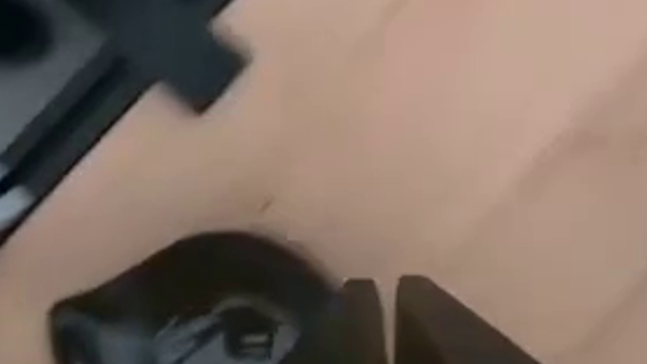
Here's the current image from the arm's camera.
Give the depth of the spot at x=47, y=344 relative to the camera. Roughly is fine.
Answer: From the viewpoint of this photo, the spot at x=47, y=344 is 23 cm away.
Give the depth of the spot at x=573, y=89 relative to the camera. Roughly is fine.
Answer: From the viewpoint of this photo, the spot at x=573, y=89 is 23 cm away.
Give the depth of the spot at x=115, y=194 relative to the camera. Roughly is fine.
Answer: From the viewpoint of this photo, the spot at x=115, y=194 is 24 cm away.
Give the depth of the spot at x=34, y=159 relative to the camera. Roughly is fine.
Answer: From the viewpoint of this photo, the spot at x=34, y=159 is 24 cm away.
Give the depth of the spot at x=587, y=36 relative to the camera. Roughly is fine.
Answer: From the viewpoint of this photo, the spot at x=587, y=36 is 23 cm away.
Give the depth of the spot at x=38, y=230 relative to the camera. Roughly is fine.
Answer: From the viewpoint of this photo, the spot at x=38, y=230 is 24 cm away.
